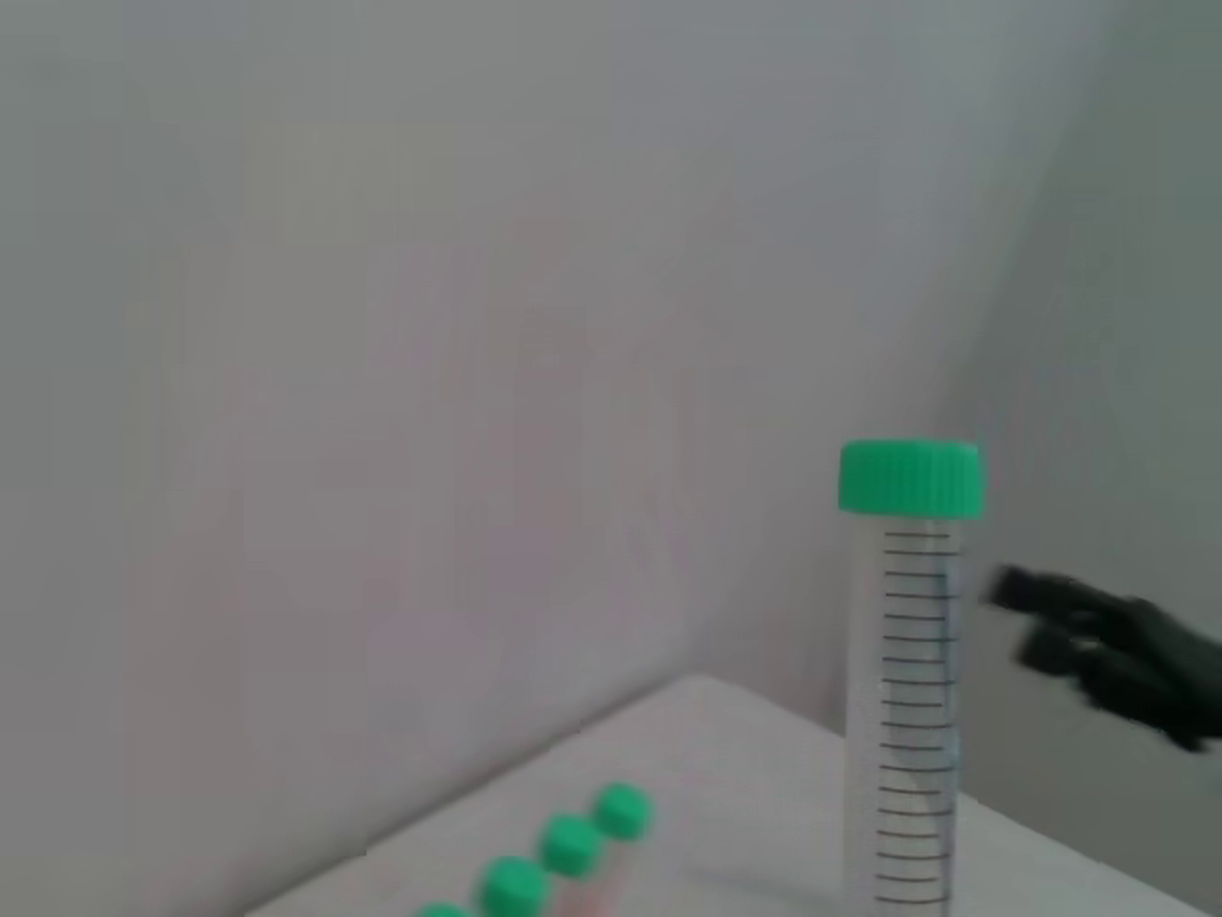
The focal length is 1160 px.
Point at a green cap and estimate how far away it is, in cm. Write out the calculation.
Position in the image: (621, 807)
Edge pixels: (592, 812), (652, 812)
Span in the image = 652 - 592 = 60 px
True span ≈ 2.1 cm
Depth = focal length · true span / span in the image = 1160 · 2.1 / 60 = 40.6 cm
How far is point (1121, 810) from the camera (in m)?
1.18
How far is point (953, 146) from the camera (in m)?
0.89
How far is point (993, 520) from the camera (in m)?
1.22
